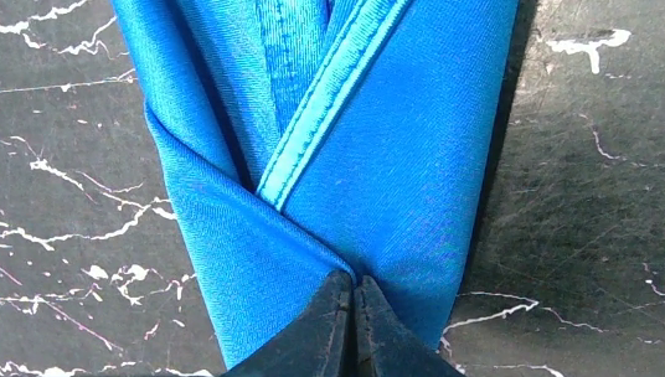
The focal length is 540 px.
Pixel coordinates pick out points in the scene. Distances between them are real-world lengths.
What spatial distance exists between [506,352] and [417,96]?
0.241ft

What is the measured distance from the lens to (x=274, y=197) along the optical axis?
0.140 meters

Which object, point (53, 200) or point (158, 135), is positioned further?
point (53, 200)

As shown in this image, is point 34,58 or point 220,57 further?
point 34,58

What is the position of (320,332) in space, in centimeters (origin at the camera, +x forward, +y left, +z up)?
(9.7, 0.2, -2.6)

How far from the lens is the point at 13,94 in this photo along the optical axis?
20.4cm

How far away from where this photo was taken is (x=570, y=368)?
13.3cm

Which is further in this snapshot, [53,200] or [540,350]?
[53,200]

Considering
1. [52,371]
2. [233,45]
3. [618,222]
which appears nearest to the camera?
[618,222]

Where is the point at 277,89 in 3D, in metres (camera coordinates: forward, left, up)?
(0.142, 0.014, 0.025)

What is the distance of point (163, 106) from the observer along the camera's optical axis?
14.5 centimetres

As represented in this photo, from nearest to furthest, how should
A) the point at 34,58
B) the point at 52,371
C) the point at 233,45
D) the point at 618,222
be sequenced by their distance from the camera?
the point at 618,222 → the point at 233,45 → the point at 34,58 → the point at 52,371

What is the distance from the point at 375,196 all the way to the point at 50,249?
153 millimetres

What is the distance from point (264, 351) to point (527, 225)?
74 mm

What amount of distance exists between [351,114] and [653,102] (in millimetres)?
66

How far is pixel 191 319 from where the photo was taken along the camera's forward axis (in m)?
0.192

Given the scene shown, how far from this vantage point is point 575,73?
117 mm

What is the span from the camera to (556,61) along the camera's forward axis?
118mm

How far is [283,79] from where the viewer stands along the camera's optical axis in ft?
0.461

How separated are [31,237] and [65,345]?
49 millimetres

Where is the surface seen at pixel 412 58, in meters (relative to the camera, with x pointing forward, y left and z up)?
(0.118, -0.018, 0.028)

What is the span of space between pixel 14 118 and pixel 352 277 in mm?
151

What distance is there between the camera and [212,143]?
0.145 metres
